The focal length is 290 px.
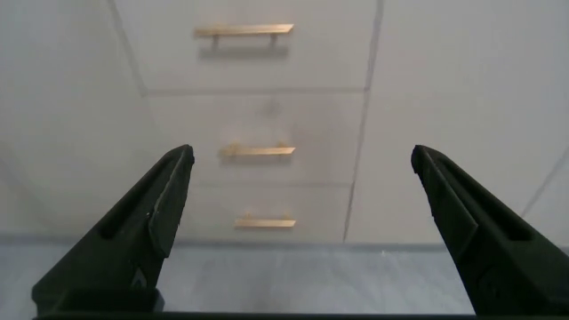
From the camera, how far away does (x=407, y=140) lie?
0.560m

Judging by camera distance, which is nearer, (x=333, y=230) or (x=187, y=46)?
(x=187, y=46)

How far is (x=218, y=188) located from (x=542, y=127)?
2.128ft

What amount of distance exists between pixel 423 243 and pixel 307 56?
594mm

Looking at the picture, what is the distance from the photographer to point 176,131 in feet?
1.874

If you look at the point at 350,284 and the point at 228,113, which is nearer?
the point at 228,113

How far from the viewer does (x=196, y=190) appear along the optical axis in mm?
677

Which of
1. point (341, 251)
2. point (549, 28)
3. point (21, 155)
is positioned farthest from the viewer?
point (341, 251)

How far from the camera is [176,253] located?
2.872 feet

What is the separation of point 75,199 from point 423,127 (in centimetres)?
81.3

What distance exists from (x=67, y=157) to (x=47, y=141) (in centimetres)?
4.7

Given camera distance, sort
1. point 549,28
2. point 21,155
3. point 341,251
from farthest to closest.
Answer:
point 341,251 > point 21,155 > point 549,28

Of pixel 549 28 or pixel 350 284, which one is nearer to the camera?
pixel 549 28

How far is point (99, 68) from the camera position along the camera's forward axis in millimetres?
498

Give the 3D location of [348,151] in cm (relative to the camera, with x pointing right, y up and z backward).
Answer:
(13.0, 1.3, -58.3)

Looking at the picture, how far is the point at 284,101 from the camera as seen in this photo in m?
0.519

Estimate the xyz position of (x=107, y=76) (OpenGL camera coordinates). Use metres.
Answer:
(-0.306, 0.141, -0.507)

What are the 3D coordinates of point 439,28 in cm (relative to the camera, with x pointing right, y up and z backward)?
(23.3, 19.5, -43.6)

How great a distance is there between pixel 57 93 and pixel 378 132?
59.6 cm

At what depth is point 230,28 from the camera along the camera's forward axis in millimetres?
436

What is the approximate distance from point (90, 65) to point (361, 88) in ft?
1.514

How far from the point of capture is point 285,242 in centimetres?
80.1

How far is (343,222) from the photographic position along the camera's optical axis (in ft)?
2.375
